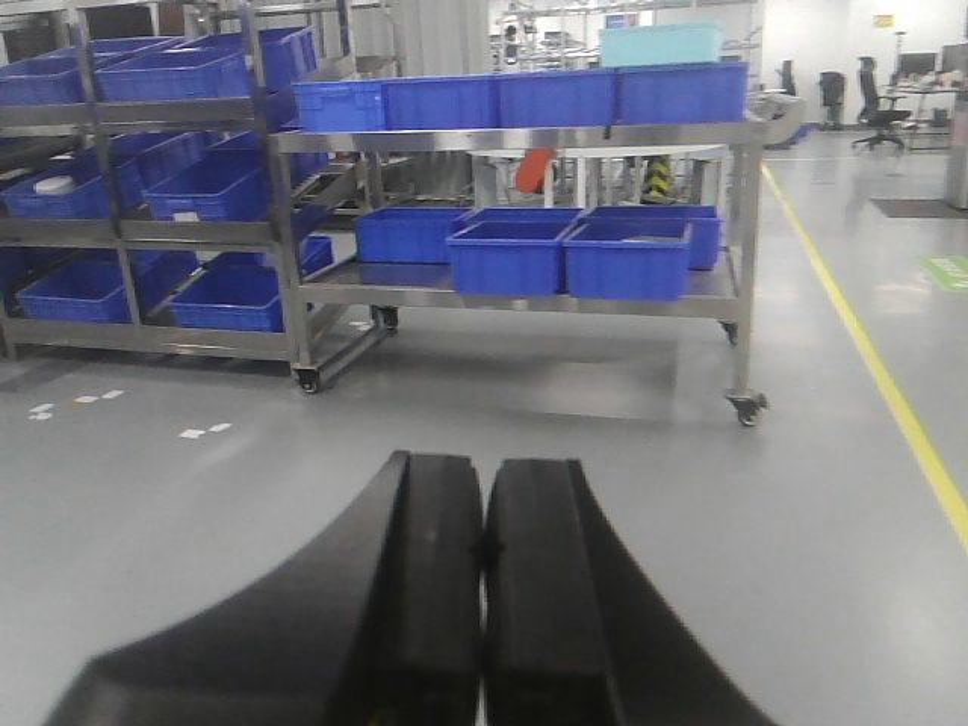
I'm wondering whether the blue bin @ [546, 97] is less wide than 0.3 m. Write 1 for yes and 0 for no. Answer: 1
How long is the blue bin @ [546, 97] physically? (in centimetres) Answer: 31.3
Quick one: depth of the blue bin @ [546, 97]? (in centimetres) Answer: 207.7
